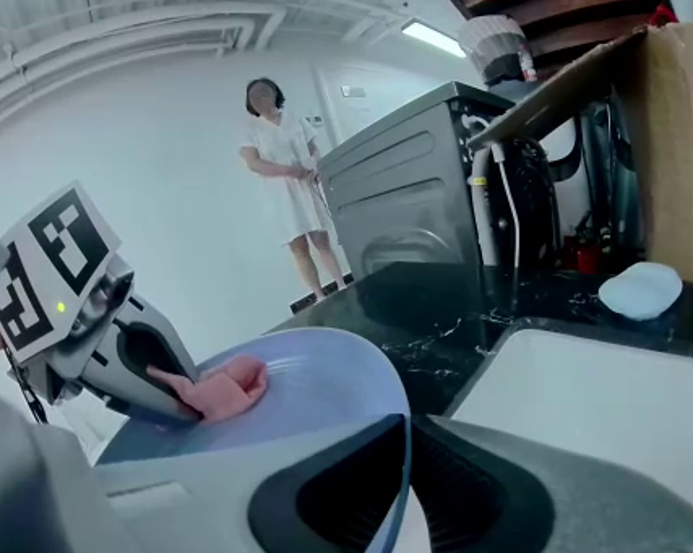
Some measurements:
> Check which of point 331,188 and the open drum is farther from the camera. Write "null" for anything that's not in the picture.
null
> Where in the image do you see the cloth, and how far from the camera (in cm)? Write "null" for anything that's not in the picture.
223,393, 19.2 centimetres
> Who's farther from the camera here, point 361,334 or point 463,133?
point 463,133
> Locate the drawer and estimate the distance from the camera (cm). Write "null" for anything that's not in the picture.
null
